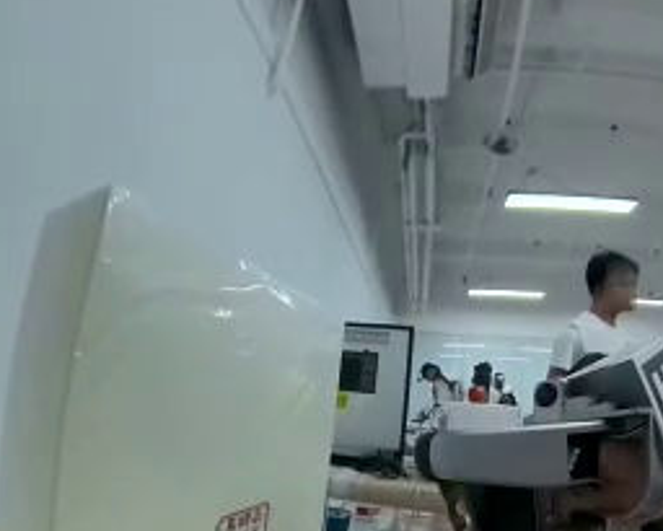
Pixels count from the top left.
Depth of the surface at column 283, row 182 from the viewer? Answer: About 155.0 cm
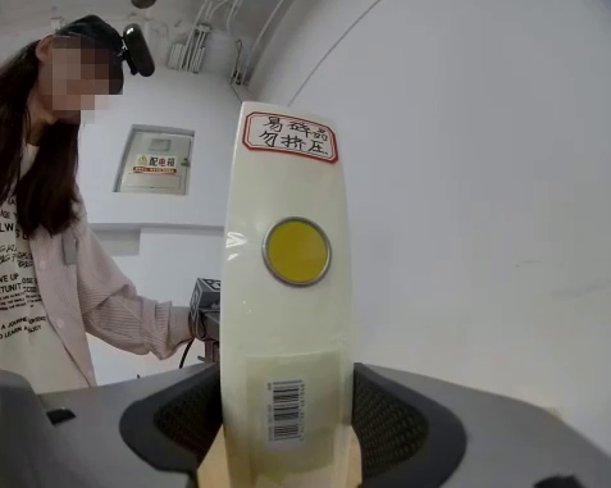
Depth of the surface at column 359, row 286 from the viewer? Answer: About 66.8 cm
